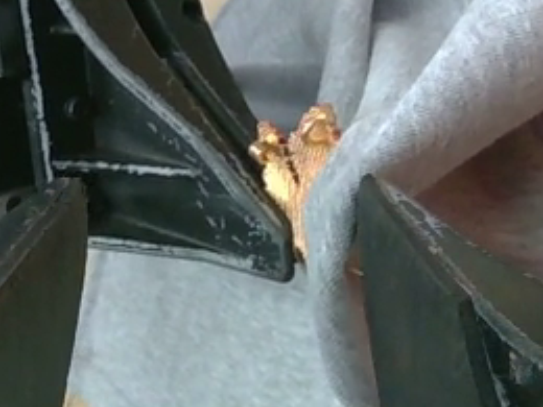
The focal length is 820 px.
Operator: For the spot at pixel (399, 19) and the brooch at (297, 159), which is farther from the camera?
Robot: The spot at pixel (399, 19).
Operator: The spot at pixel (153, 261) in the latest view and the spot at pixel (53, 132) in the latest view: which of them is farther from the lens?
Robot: The spot at pixel (153, 261) in the latest view.
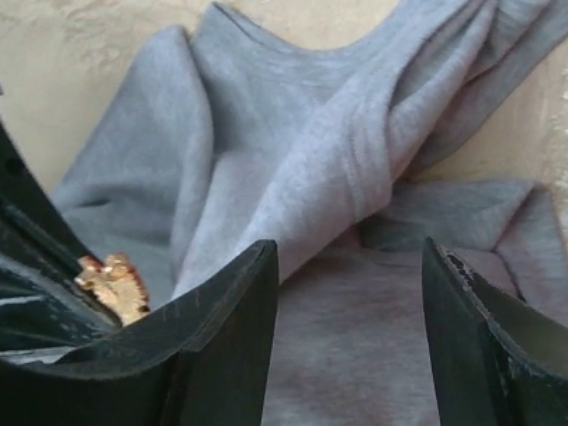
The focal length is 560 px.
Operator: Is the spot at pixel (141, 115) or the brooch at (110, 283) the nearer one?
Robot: The brooch at (110, 283).
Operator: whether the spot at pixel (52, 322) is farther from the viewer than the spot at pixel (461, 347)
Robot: Yes.
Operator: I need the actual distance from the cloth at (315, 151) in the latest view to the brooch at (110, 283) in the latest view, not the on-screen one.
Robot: Roughly 87 millimeters.
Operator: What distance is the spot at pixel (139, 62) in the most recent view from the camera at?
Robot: Roughly 331 millimeters.
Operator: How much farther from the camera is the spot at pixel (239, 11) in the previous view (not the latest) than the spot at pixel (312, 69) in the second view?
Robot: 102 millimeters.
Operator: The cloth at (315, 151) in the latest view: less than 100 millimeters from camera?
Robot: No.
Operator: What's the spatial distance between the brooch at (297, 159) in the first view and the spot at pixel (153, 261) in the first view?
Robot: Roughly 224 millimeters.
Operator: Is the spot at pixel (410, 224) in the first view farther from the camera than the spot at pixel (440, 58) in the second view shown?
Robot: No.
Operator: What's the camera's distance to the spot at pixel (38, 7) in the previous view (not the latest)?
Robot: Roughly 214 millimeters.
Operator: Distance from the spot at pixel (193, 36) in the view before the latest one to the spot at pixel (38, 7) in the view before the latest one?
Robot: Roughly 43 millimeters.
